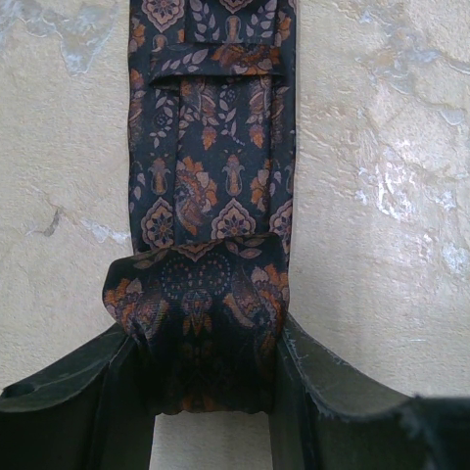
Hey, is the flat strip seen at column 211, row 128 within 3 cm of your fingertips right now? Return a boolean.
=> false
